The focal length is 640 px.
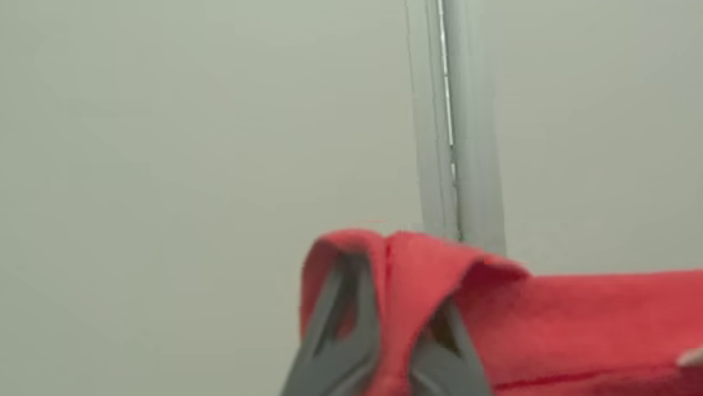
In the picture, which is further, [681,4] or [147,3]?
[681,4]

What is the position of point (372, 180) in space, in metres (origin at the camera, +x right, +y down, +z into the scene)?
(0.019, -0.014, 0.536)

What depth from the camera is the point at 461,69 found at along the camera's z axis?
1.869ft

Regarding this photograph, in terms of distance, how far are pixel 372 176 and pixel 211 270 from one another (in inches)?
5.97

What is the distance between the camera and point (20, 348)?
48.0cm

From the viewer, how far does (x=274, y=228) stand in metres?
0.521

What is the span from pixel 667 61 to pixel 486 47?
17.8 centimetres

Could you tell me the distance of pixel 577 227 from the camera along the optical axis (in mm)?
557

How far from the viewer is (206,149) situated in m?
0.523

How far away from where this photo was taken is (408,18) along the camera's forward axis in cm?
55.5

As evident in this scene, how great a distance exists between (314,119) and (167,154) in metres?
0.122

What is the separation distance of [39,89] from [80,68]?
3.4cm

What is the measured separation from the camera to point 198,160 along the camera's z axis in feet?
1.709

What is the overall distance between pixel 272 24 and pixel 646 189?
367 mm

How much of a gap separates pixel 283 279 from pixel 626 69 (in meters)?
0.369

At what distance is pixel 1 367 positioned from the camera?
475 mm

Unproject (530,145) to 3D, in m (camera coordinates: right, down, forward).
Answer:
(0.162, -0.047, 0.563)

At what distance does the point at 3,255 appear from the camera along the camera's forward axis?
49.1 centimetres

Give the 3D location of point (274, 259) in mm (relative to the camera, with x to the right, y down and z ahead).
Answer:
(-62, 51, 517)
